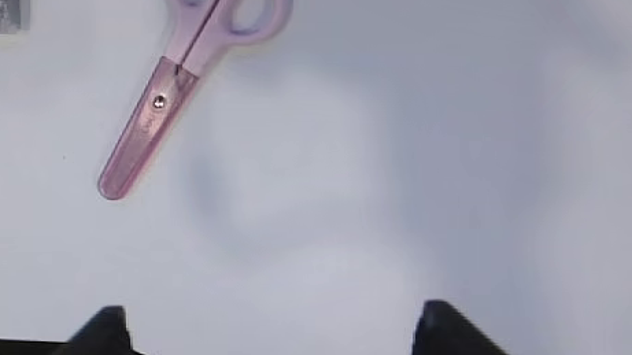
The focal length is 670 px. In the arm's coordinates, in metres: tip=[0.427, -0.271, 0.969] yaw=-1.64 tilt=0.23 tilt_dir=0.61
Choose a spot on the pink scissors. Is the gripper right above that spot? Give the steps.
Pink scissors: at (183, 50)
Where the gripper would land: (319, 142)
Offset right in the image ≈ -0.059 m
Offset up in the image ≈ 0.038 m
Image right, in the arm's axes = (cos(yaw), sin(yaw)) = (cos(-1.64), sin(-1.64)) = (-0.069, -0.998)
Image up, in the arm's axes = (-sin(yaw), cos(yaw)) = (0.998, -0.069)
Move = offset right × image right + offset up × image up = -0.059 × (-0.069, -0.998) + 0.038 × (0.998, -0.069) = (0.042, 0.056) m
New position = tip + move = (0.427, -0.271) + (0.042, 0.056) = (0.469, -0.215) m
Length of the move = √(0.042² + 0.056²) = 0.070 m
Lined up (within 0.02 m)? 0.070 ≥ 0.02, so no
